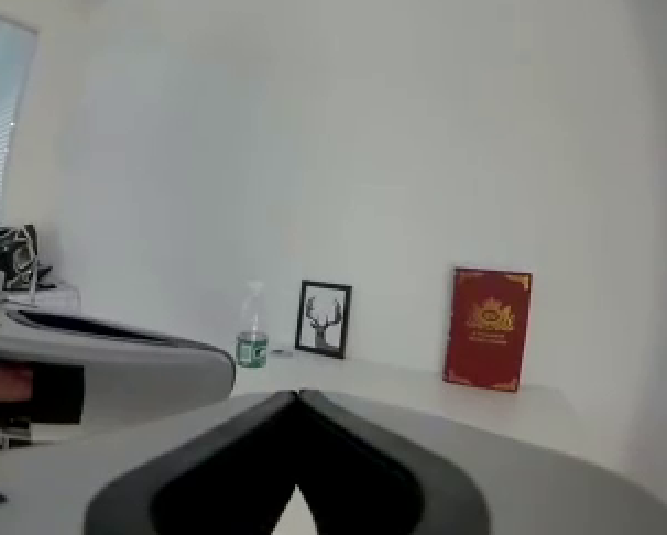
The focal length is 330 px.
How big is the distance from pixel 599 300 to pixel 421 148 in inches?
22.27

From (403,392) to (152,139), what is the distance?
1353 mm

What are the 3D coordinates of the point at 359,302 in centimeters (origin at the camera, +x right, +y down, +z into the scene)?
(7.1, 9.5, 90.1)

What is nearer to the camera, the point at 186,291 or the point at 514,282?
the point at 514,282

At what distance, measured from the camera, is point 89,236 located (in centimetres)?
146.2

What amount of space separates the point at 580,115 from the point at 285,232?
85.0 cm

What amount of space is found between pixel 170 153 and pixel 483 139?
1.133m

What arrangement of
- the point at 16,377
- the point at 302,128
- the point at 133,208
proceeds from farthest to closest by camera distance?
the point at 133,208 > the point at 302,128 > the point at 16,377

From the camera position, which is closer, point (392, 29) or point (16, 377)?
point (16, 377)

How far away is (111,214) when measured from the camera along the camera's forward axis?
4.496 feet

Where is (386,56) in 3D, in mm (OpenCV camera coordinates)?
(163, -600, 842)

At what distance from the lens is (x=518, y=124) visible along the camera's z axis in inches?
28.45

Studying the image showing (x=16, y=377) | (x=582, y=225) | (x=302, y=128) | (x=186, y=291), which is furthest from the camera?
(x=186, y=291)

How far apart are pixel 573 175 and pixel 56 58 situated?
2904 mm

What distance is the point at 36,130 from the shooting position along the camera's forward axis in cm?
158.2

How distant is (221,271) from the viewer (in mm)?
1089

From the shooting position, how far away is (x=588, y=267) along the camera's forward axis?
679 millimetres

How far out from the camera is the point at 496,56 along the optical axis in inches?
28.59

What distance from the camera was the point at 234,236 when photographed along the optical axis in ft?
3.496

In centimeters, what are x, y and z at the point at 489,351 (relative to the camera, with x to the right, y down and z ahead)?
(35.5, 19.3, 72.8)

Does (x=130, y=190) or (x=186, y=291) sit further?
(x=130, y=190)

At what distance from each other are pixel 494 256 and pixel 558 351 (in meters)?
0.269

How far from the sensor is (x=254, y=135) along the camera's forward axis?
1.029 m
